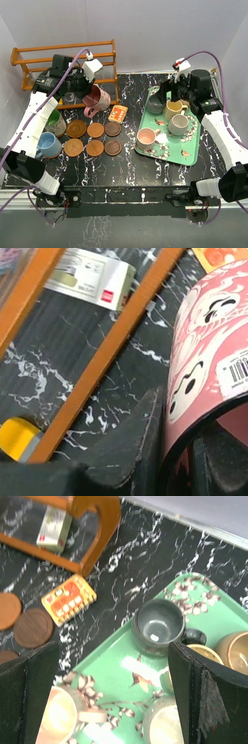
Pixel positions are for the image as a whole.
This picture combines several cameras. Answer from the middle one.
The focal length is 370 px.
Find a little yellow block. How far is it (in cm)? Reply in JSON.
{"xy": [18, 436], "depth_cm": 45.1}
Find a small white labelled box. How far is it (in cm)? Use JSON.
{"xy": [85, 279], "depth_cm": 41.4}
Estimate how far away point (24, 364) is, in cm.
47.7
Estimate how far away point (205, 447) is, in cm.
8.8
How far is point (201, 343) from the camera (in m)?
0.12
